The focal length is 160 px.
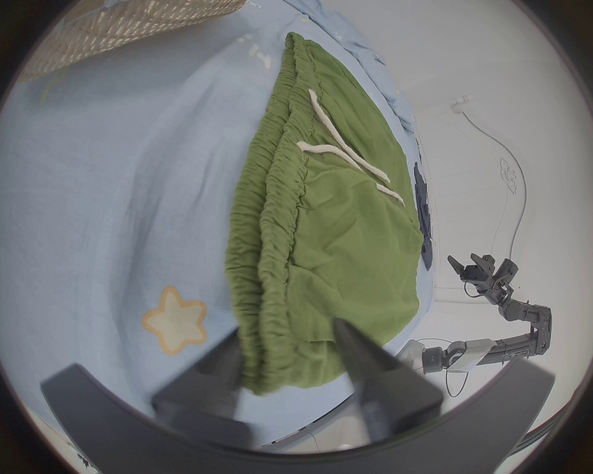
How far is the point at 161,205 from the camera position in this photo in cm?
6.6

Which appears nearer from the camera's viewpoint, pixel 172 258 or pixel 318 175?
pixel 172 258

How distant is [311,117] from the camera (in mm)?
127

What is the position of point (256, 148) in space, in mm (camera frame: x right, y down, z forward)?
(-27, -60, 99)

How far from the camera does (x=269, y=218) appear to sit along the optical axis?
9.4cm

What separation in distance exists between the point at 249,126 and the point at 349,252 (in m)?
0.134

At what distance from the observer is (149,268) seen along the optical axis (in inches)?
2.39

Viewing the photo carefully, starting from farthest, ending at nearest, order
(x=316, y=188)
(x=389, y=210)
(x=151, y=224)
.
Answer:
(x=389, y=210) > (x=316, y=188) > (x=151, y=224)

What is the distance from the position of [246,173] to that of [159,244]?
64mm

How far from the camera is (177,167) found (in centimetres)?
7.1

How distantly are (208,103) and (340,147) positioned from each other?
12.8 centimetres

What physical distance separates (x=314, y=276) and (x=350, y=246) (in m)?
0.053

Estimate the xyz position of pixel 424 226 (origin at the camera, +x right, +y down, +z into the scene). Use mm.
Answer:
(485, -42, 508)

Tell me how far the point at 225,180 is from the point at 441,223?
1.095m

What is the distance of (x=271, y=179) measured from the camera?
9.8 centimetres

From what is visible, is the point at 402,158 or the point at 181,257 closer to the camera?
the point at 181,257

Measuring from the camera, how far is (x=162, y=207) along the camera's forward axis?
6.6cm

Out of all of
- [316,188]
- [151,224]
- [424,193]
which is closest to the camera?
[151,224]

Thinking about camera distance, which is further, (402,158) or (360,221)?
(402,158)

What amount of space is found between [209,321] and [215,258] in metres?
0.036

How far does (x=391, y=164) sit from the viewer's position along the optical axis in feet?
0.865

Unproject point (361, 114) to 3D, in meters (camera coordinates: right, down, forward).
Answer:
(0.085, -0.161, 0.168)

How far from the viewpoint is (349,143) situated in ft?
0.533
